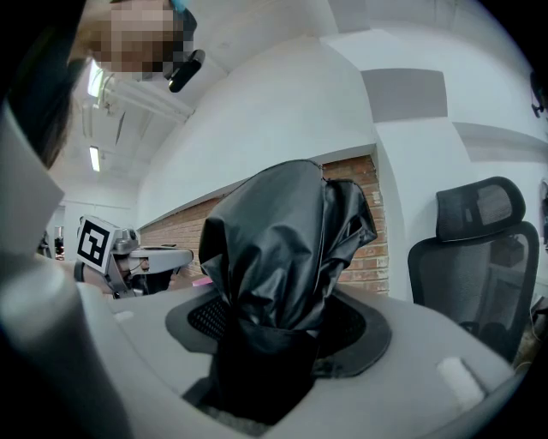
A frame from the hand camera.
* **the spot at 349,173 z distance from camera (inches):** 22.8
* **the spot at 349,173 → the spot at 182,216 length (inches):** 65.4
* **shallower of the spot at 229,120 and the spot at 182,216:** spot at 229,120
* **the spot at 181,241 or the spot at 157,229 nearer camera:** spot at 181,241
